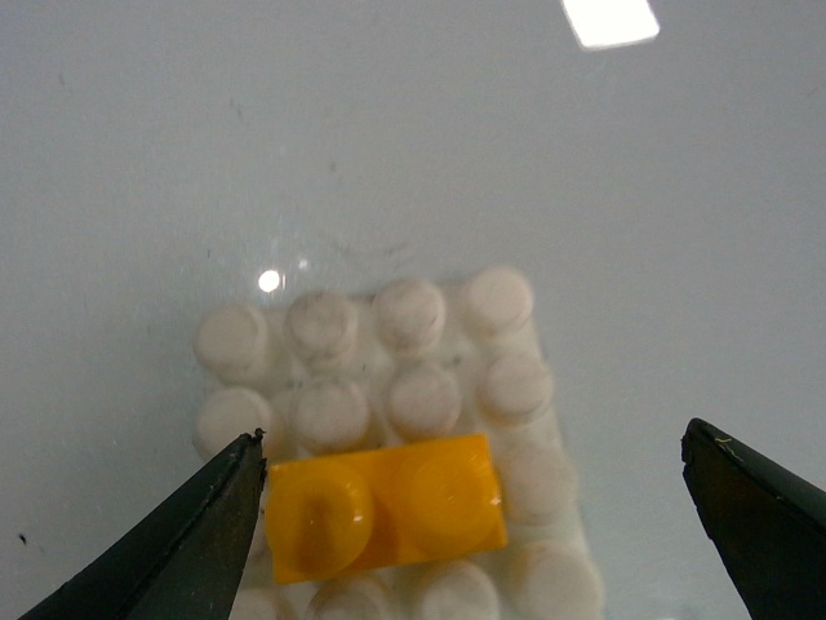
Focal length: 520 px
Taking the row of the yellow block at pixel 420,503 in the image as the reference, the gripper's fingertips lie above it.
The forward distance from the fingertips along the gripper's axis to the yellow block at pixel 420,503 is 0.010 m.
